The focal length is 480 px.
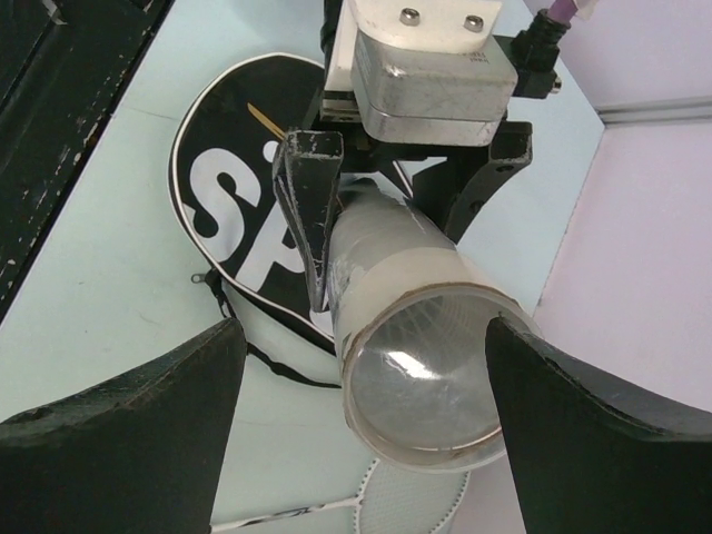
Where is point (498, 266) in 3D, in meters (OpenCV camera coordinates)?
(0.226, -0.001, 0.754)

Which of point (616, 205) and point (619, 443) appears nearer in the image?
point (619, 443)

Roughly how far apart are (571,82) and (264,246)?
0.619m

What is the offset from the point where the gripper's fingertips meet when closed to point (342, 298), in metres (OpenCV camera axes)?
(-0.007, -0.006, 0.026)

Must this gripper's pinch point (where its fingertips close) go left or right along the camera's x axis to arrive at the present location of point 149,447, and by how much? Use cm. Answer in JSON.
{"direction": "left", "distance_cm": 3.9}

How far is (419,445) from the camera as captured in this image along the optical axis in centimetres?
15.9

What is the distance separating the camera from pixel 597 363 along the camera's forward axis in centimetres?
74.7

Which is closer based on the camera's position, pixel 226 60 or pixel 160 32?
pixel 160 32

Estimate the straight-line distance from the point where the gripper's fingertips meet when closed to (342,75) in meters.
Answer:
0.096

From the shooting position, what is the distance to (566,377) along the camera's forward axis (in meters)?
0.091

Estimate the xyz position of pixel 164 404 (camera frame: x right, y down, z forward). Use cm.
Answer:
(-3.6, 2.6, 9.1)

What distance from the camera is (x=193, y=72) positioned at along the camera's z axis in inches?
16.97

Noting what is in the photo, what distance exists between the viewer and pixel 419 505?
725mm

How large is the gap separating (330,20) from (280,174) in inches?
2.99

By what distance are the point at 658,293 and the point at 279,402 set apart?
59.1 centimetres

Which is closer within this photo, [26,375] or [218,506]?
[26,375]

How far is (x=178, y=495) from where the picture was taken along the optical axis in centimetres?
9.8

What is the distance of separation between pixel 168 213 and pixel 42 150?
106mm

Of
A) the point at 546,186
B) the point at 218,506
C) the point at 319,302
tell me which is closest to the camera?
the point at 319,302

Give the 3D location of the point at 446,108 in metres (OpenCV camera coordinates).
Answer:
(0.026, -0.045, 0.135)

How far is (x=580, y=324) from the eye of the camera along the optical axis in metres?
0.792

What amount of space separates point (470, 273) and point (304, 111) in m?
0.385

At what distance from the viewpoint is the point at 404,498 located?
700 mm

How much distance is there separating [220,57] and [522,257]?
558mm

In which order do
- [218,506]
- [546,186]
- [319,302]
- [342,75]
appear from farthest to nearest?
[546,186]
[218,506]
[319,302]
[342,75]

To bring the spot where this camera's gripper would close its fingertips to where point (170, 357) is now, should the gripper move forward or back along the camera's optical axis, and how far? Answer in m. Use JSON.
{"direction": "back", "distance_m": 0.040}

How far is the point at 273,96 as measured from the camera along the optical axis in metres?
0.465
